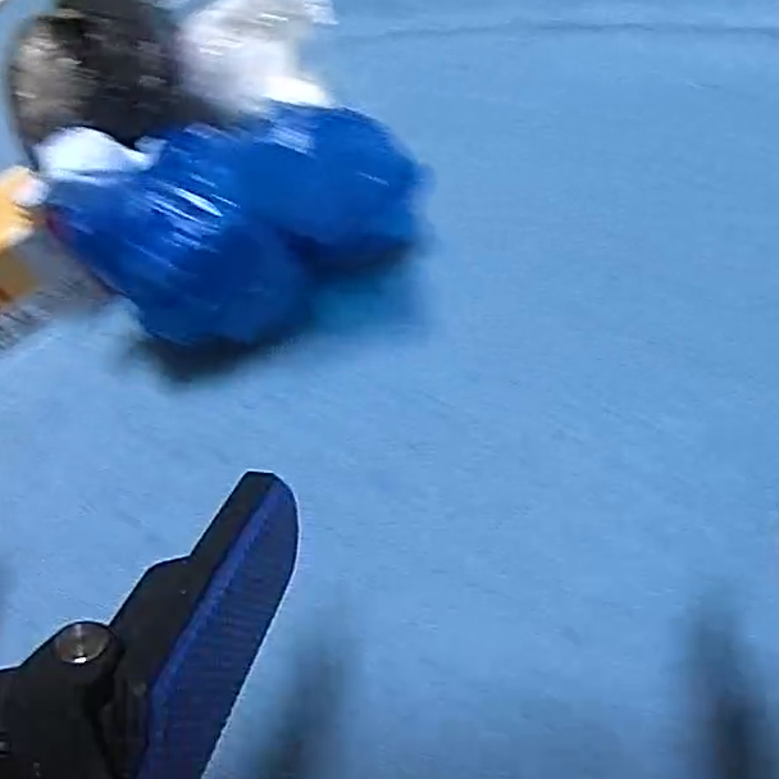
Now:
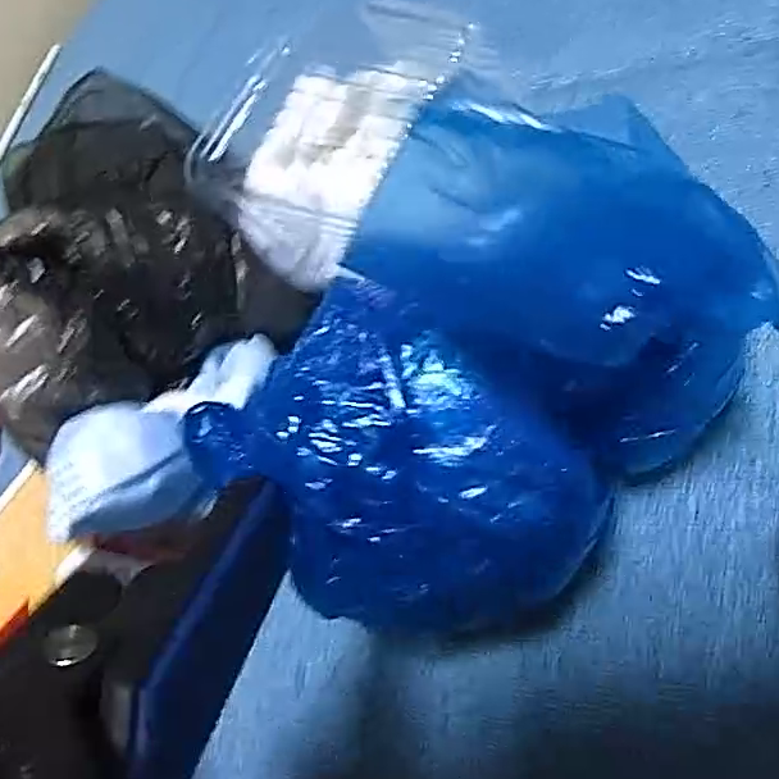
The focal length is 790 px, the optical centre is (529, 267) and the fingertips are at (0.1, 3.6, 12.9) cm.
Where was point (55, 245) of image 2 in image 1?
[83, 29]
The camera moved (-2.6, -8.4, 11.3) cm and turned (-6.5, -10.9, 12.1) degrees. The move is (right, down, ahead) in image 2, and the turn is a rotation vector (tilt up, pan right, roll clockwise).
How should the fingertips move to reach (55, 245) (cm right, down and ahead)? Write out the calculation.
In image 1: (83, 29)
Lens distortion: too large to triangulate
Depth by eye ≈ 15.1 cm
Right of the camera ≈ -10.4 cm
Down from the camera ≈ -0.5 cm
Offset = (right, down, depth) - fingertips = (-10.4, -0.5, 15.1) - (0.1, 3.6, 12.9) = (-10.5, -4.1, 2.2) cm
Would closing now pinch that exact spot? no
